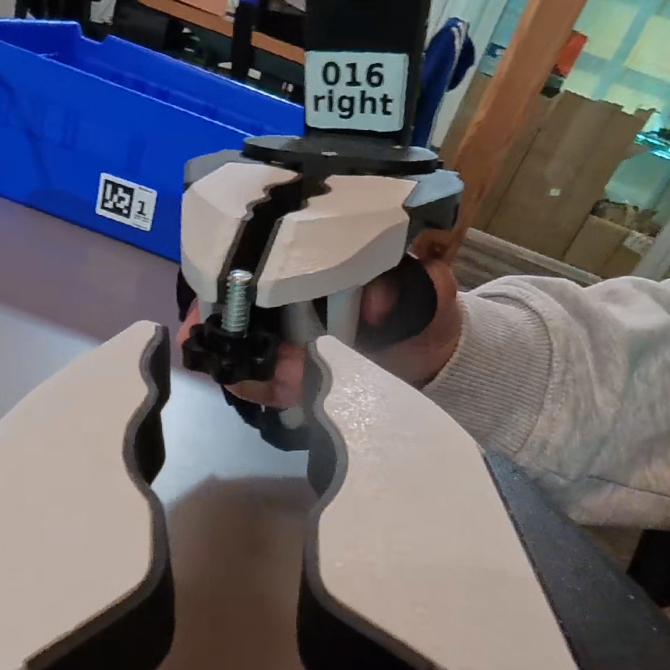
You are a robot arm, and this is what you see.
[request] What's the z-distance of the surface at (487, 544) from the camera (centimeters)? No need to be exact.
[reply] 8 cm
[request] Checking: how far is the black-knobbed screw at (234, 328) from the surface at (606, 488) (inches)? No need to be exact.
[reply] 10 in
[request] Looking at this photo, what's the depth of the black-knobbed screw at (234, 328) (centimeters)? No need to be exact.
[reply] 14 cm
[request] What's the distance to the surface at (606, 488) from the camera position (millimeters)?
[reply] 330 mm
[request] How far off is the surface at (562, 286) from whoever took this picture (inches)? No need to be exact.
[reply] 13 in
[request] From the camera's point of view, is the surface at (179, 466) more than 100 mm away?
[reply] yep
